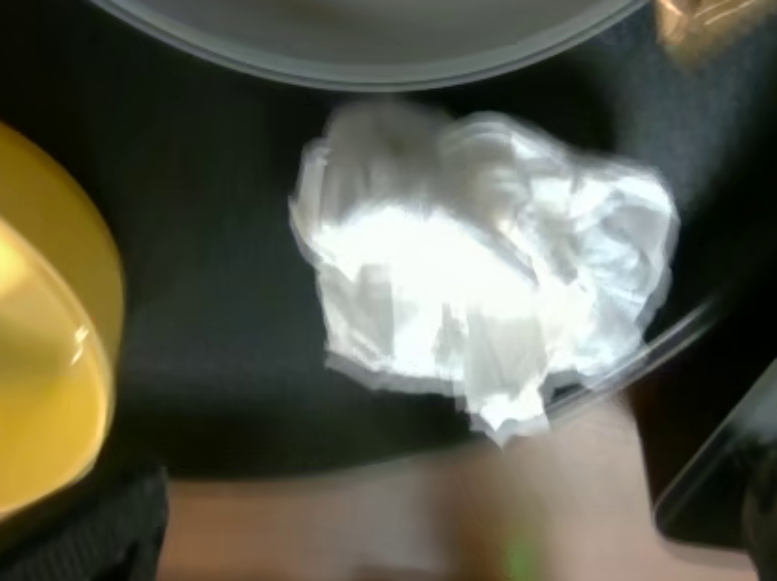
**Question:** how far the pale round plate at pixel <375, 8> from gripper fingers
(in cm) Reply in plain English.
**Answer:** Straight-line range from the fingertips to the pale round plate at pixel <375, 8>: 10.8 cm.

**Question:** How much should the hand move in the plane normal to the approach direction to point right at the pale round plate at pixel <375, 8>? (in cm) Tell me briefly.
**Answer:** Shift 1.8 cm to the left and 6.6 cm up.

